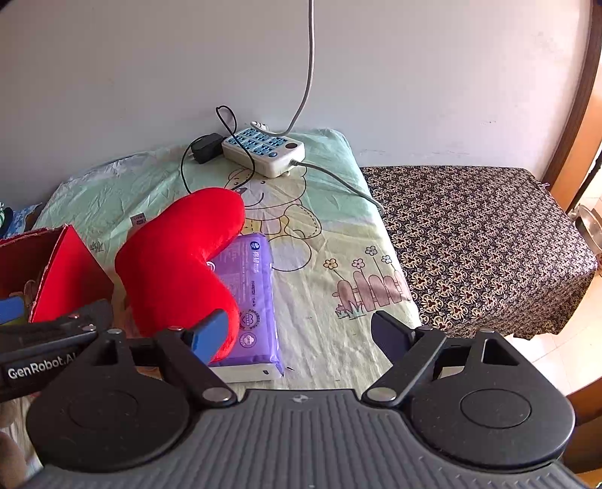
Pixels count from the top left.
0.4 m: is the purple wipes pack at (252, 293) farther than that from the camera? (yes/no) No.
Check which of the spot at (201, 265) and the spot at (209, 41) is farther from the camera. spot at (209, 41)
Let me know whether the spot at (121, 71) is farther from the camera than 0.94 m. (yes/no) No.
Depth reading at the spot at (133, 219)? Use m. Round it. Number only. 0.30
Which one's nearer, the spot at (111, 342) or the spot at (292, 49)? spot at (111, 342)
